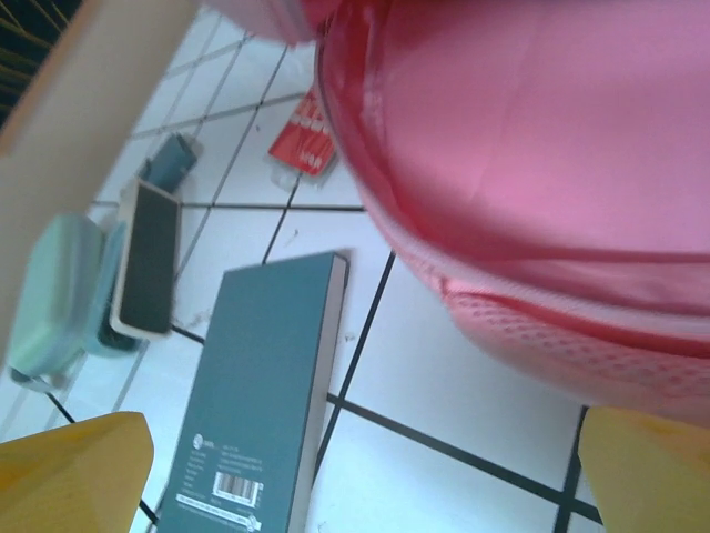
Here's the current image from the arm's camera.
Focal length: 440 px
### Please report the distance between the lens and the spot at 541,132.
15.6 cm

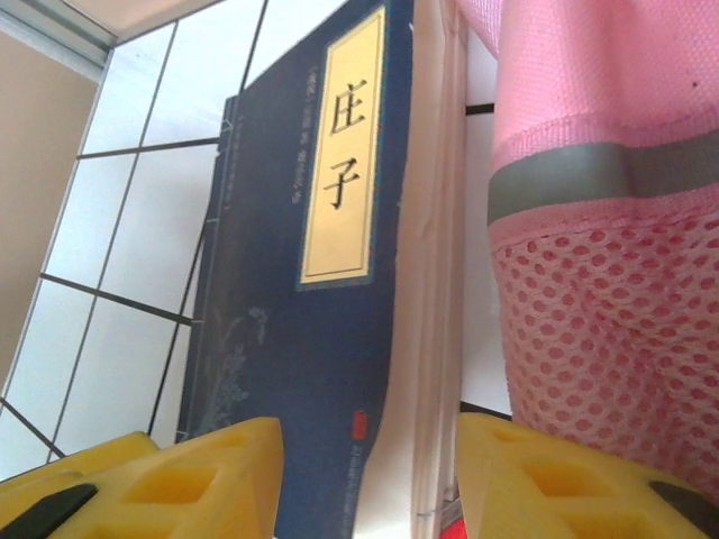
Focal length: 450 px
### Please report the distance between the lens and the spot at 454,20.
15.2 cm

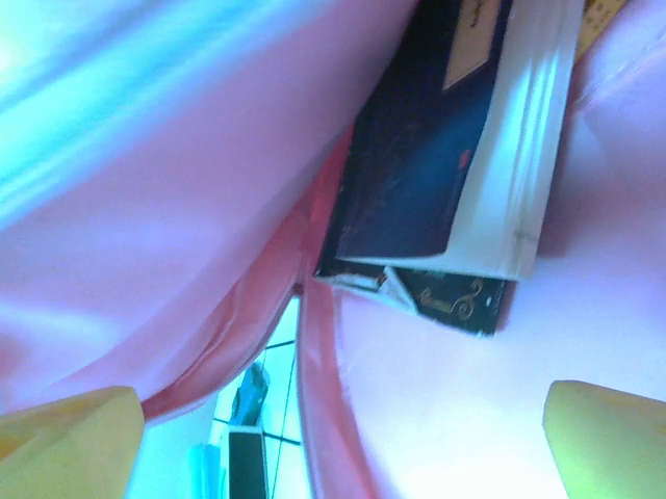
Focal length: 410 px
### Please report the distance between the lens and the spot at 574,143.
16.5 cm

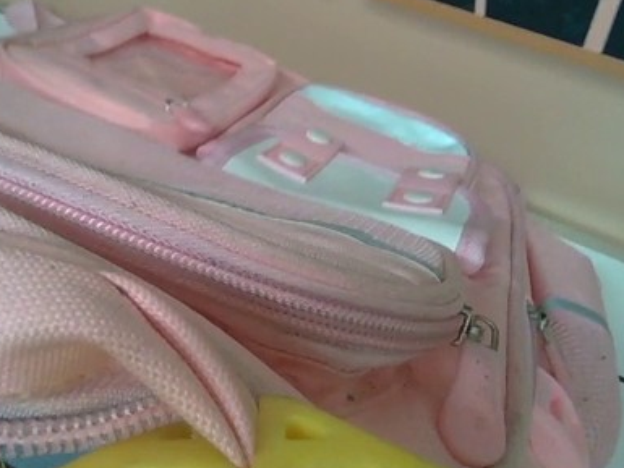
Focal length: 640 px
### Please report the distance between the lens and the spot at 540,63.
42.9 cm

